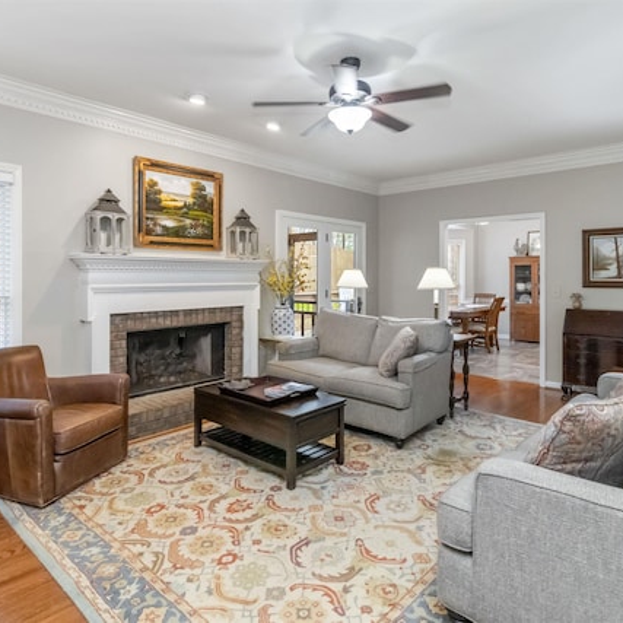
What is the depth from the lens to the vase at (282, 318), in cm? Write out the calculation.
Edge pixels: (283, 304), (283, 336)
Actual size across the line of sight: about 37.4 cm
Size in the image = 336 - 304 = 32 px
Focal length: about 470 px
Distance from the camera = focal length * actual size / size in the image = 470 * 37.4 / 32 = 549.3 cm
